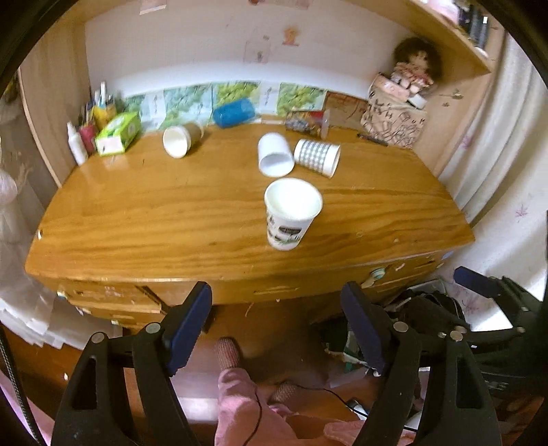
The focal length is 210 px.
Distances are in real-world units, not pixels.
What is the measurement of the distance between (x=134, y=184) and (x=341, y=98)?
0.659 m

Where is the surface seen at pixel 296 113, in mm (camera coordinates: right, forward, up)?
(57, 484, 300)

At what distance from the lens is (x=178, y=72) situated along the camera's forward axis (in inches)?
17.16

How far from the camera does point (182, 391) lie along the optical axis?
26.05 inches

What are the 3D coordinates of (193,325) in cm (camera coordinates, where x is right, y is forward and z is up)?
(-3.7, 8.5, -4.4)

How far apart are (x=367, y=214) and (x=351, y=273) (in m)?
0.118

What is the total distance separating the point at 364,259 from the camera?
316mm

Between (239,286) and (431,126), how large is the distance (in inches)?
29.70

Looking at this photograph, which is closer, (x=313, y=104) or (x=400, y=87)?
(x=400, y=87)

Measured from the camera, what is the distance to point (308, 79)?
52.1 centimetres

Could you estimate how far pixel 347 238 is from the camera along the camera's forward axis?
33.7cm

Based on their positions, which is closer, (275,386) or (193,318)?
(193,318)

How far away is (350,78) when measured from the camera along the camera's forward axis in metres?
0.520

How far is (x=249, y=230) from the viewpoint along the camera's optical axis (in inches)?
12.74

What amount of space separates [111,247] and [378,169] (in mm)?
607

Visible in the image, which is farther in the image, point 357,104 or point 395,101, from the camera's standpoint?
point 357,104

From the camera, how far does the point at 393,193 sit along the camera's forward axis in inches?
16.98

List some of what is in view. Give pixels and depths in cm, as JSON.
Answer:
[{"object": "wooden desk", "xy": [137, 219], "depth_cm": 30.8}, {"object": "green tissue box", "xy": [118, 133], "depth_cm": 37.1}]
